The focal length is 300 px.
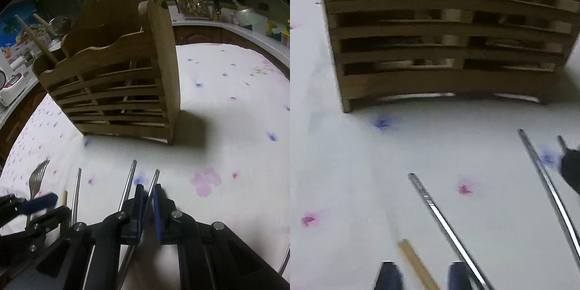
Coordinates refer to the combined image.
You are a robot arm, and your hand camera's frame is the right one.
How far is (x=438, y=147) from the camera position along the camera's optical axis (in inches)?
6.52

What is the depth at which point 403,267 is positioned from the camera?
12.1 cm

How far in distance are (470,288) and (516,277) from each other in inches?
1.45

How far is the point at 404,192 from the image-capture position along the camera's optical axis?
0.145 metres

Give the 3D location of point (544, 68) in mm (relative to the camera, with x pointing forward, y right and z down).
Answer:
(185, 70, -51)

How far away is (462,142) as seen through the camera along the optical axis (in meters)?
0.170

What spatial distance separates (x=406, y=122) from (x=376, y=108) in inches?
0.84

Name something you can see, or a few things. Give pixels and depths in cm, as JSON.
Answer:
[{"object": "single metal chopstick", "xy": [443, 222], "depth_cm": 13.7}, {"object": "wooden chopstick", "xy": [421, 273], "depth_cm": 12.0}]

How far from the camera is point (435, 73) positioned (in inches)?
6.79

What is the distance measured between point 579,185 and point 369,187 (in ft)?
0.369

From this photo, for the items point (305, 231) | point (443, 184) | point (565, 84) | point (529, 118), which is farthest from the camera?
point (565, 84)

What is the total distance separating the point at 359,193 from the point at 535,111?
12.6 centimetres

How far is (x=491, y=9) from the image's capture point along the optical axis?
0.144 m

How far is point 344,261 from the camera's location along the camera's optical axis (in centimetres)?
11.9

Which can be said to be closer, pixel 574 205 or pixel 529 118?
pixel 574 205

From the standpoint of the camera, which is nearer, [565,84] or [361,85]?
[361,85]

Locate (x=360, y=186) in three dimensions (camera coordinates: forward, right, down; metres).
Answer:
(0.144, -0.036, 0.020)

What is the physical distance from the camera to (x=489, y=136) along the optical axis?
175mm
